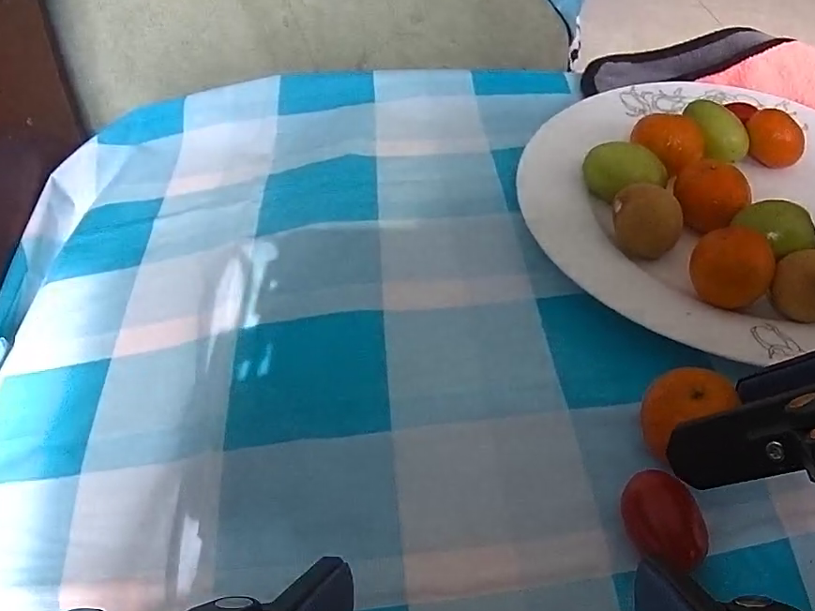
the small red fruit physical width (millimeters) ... 30
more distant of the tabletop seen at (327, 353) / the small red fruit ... tabletop
